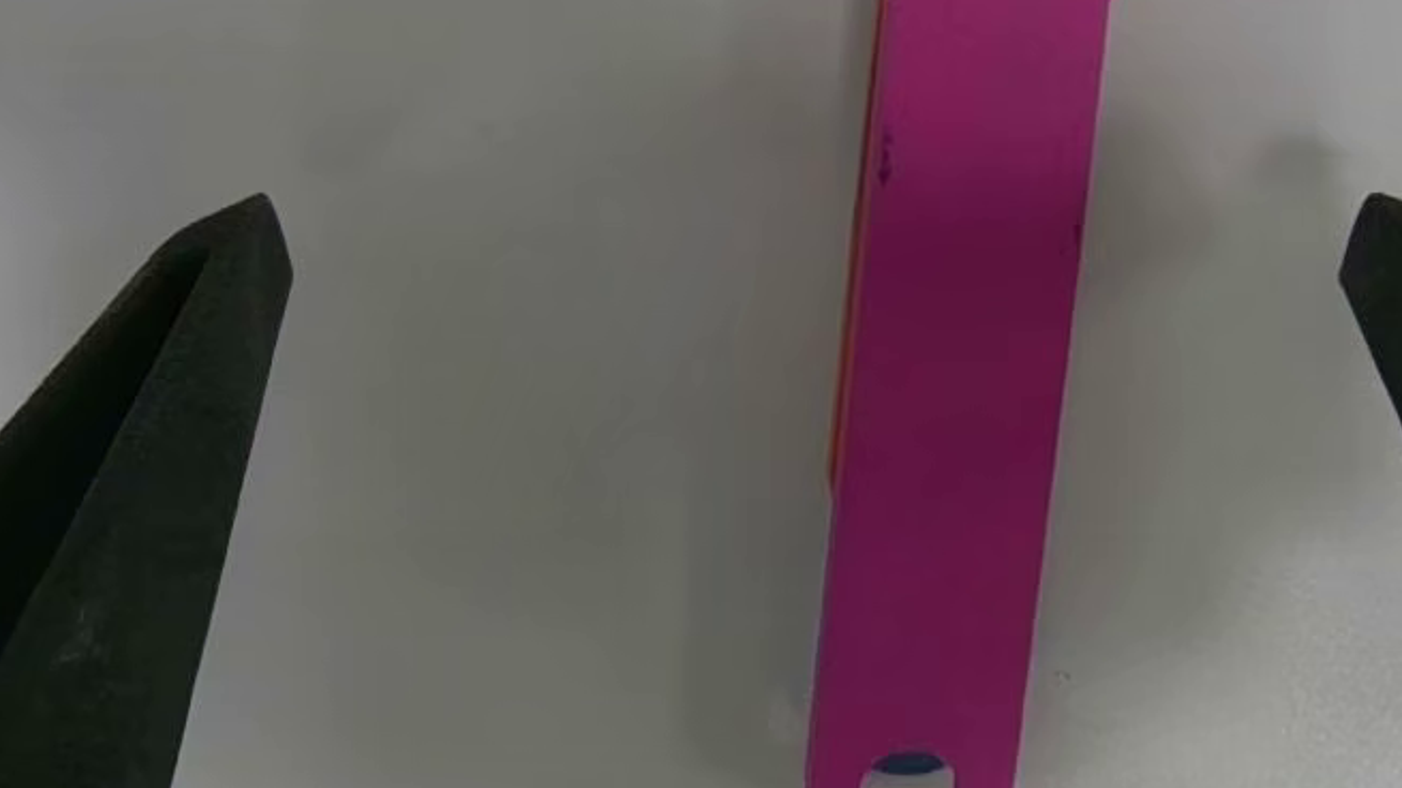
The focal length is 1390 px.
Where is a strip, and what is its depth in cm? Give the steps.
Position in the image: (970, 247)
Edge pixels: (858, 195), (1085, 219)
Apparent size = sqrt((1085 - 858)^2 + (219 - 195)^2) = 228 px
Physical size: about 2.0 cm
Depth = focal length * physical size / apparent size = 1390 * 2.0 / 228 = 12.2 cm
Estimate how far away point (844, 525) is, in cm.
12.3
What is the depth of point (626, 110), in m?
0.138
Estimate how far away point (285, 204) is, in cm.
14.0
